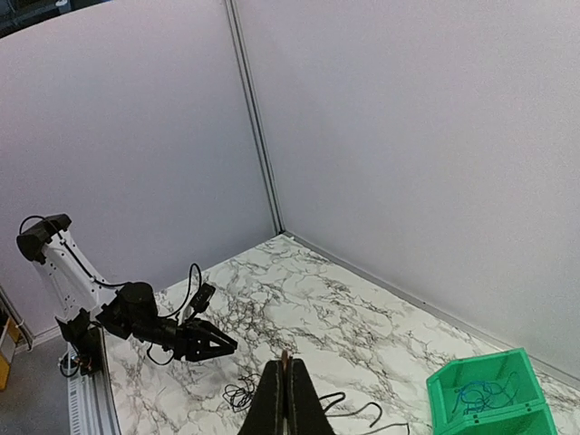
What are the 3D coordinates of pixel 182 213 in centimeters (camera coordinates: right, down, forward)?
(-33.2, -0.7, 100.7)

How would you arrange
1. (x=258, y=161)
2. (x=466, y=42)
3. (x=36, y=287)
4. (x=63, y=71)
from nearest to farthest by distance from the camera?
(x=466, y=42) → (x=63, y=71) → (x=36, y=287) → (x=258, y=161)

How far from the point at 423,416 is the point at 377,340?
8.24 inches

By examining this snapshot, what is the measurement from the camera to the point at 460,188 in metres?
0.509

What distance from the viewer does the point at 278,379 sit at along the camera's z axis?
0.261 ft

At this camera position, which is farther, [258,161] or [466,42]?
[258,161]

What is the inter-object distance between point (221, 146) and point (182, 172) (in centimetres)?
16.1

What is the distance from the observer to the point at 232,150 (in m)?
1.055

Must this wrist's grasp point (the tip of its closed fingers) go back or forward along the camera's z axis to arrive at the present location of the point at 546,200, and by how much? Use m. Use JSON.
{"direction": "forward", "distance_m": 0.273}

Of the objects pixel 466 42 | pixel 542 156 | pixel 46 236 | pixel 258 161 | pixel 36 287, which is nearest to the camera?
pixel 542 156

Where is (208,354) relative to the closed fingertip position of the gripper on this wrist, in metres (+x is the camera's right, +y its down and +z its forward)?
(-0.135, 0.201, 0.427)

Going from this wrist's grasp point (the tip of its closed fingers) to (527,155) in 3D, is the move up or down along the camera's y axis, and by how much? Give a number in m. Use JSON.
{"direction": "up", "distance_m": 0.144}

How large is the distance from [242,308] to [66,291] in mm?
452

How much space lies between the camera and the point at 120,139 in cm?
83.7

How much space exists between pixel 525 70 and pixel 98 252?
1132 millimetres

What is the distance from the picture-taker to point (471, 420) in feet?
1.049

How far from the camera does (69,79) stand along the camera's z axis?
2.301 ft

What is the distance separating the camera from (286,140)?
0.954 metres

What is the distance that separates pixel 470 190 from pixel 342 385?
0.432 meters

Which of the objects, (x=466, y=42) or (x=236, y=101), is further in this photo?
(x=236, y=101)

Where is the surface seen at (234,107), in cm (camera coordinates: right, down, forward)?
(-16.4, -36.9, 101.9)

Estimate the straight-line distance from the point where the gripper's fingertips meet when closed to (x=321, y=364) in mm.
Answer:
560

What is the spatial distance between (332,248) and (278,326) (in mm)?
344

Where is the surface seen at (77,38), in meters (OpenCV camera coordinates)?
(-0.599, -0.517, 0.676)

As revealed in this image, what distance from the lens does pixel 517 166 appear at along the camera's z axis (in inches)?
15.61

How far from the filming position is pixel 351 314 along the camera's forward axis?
2.304 feet

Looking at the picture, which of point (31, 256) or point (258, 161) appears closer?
point (31, 256)
